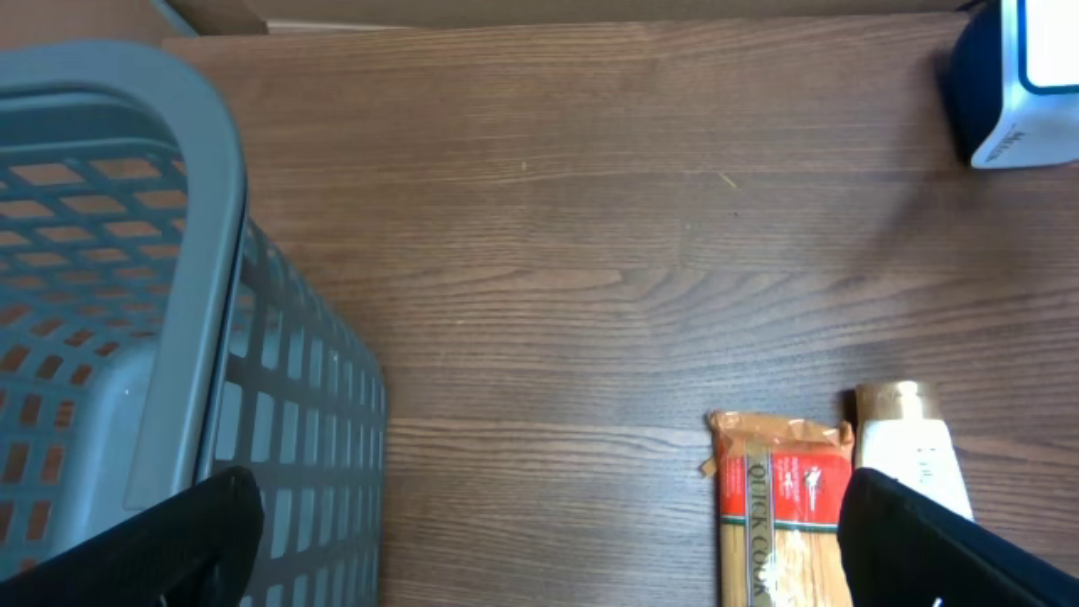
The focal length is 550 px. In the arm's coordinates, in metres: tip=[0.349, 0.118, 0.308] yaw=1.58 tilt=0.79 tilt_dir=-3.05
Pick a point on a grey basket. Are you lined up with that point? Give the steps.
Grey basket: at (186, 368)
Spot straight below the gripper: (576, 496)
Gap right in the picture ≈ -0.100 m
Gap up in the picture ≈ 0.032 m
Picture right, in the arm's axes = (cos(yaw), sin(yaw)) = (cos(1.58), sin(1.58)) = (-0.009, 1.000)
Picture up, in the arm's axes = (-sin(yaw), cos(yaw)) = (-1.000, -0.009)
Move = gap right × picture right + gap up × picture up = -0.100 × (-0.009, 1.000) + 0.032 × (-1.000, -0.009) = (-0.031, -0.100) m
Target = tip + move = (0.349, 0.118) + (-0.031, -0.100) = (0.318, 0.018) m
Distance to move = √((-0.031)² + (-0.100)²) = 0.105 m
Lined up (within 0.02 m)? 0.105 ≥ 0.02, so no
